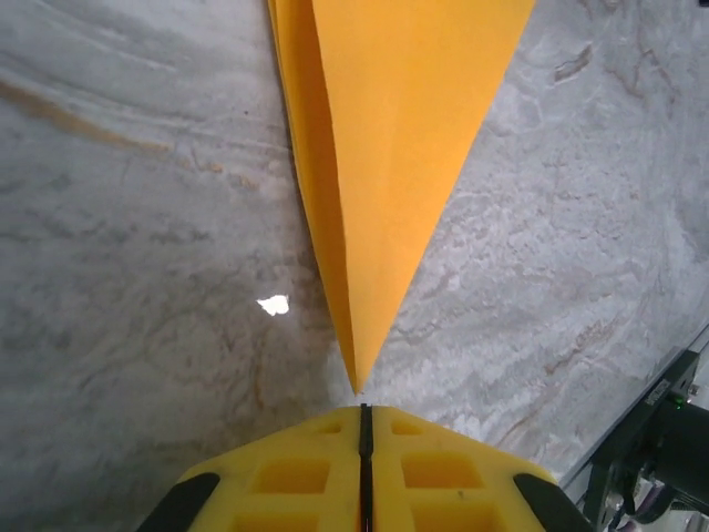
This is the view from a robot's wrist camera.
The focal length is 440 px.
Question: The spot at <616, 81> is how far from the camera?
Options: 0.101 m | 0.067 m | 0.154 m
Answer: 0.154 m

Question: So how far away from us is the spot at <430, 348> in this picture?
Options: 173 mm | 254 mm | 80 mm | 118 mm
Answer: 118 mm

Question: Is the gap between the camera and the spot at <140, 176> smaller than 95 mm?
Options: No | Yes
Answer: Yes

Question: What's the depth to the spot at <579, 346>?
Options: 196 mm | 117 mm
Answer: 196 mm

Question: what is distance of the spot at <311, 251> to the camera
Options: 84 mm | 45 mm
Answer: 84 mm

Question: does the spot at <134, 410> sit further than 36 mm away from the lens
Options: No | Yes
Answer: Yes

